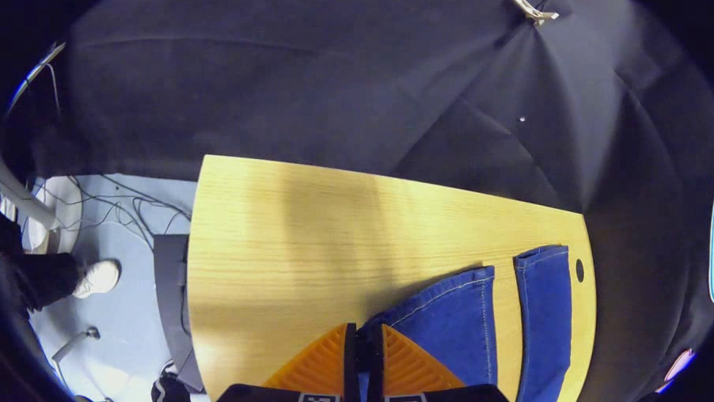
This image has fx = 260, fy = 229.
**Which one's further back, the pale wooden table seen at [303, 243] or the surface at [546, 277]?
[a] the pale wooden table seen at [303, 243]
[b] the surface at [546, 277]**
b

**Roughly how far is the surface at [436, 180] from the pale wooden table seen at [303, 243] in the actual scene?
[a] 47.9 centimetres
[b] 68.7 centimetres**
a

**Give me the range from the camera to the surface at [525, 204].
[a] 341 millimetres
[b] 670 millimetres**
a

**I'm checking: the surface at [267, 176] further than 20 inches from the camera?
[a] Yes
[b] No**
b

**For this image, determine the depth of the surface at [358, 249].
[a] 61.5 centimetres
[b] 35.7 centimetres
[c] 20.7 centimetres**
c

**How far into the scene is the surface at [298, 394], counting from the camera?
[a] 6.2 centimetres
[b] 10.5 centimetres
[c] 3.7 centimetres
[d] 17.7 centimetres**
a

